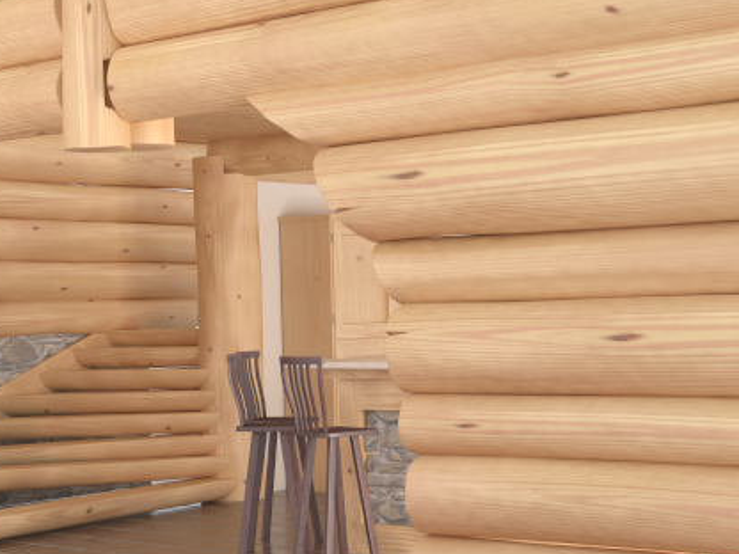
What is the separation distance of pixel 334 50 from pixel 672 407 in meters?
2.57

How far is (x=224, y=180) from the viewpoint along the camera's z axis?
1320 centimetres

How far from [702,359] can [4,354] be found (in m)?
7.70

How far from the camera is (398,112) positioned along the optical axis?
26.1ft

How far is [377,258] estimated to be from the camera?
26.5 feet

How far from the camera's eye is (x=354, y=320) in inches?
544

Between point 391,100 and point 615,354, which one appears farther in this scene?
point 391,100

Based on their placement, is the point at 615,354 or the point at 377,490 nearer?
the point at 615,354

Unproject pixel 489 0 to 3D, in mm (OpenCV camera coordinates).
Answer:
(567, -1312, 7565)

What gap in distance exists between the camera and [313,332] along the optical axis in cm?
1367

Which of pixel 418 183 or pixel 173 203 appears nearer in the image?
pixel 418 183

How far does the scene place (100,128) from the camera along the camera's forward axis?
30.3ft

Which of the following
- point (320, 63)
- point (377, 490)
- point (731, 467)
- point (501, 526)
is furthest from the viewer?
point (377, 490)

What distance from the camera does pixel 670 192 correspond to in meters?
6.95

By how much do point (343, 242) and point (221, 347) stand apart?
146cm

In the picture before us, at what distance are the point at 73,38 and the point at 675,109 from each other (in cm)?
383

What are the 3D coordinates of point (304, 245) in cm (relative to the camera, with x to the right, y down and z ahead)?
(-57, -27, 1374)

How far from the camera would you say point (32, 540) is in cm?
1107

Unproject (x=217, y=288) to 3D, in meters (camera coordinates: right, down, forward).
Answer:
(-1.28, 0.10, 13.18)

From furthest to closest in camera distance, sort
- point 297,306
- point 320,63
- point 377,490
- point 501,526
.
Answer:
point 297,306, point 377,490, point 320,63, point 501,526

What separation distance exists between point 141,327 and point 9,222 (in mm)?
1735

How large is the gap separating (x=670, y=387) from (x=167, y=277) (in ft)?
26.5

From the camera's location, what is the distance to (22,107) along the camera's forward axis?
381 inches
